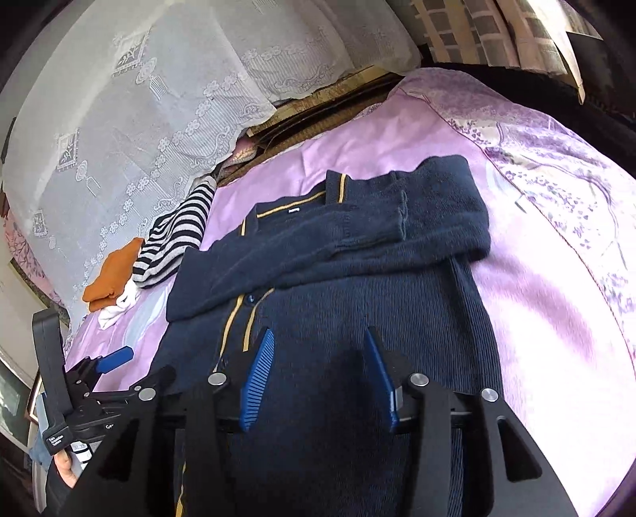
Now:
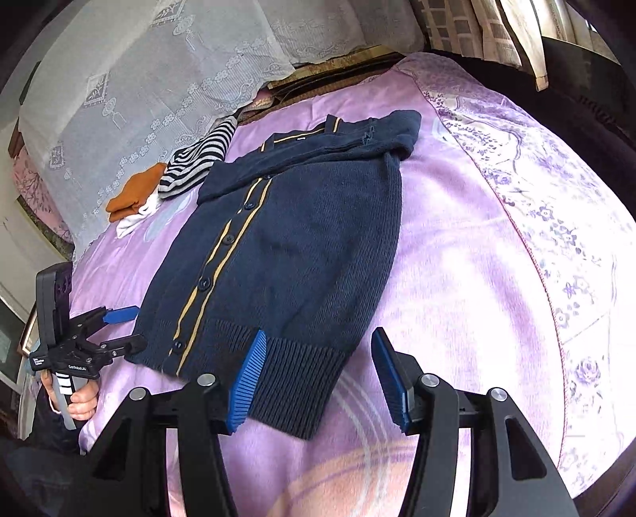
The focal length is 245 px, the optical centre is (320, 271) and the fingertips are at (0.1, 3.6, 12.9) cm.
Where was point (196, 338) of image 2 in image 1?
out of view
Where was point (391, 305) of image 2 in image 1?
out of view
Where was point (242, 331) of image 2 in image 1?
out of view
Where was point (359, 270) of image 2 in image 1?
out of view
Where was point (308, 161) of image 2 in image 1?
[310, 274]
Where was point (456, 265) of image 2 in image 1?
out of view
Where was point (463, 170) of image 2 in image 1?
[577, 288]
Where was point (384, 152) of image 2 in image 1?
[447, 259]
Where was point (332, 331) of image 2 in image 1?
out of view
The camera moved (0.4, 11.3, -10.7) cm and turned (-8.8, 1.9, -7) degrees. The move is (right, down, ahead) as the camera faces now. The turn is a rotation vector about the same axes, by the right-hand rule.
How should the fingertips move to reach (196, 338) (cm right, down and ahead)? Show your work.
Same point in image 1: out of view, so can't triangulate
Estimated depth ≈ 17.6 cm
Right of the camera ≈ -10.0 cm
Down from the camera ≈ 5.4 cm
Offset = (right, down, depth) - fingertips = (-10.0, 5.4, 17.6) - (0.1, 3.6, 12.9) = (-10.1, 1.8, 4.7) cm
Between the fingers? no
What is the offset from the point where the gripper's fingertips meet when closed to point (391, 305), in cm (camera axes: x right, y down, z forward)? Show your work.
Same point in image 1: out of view, so can't triangulate
Estimated depth ≈ 14.4 cm
Right of the camera ≈ 4.4 cm
Down from the camera ≈ 2.1 cm
Offset = (right, down, depth) - fingertips = (4.4, 2.1, 14.4) - (0.1, 3.6, 12.9) = (4.3, -1.5, 1.5) cm
Between the fingers? no
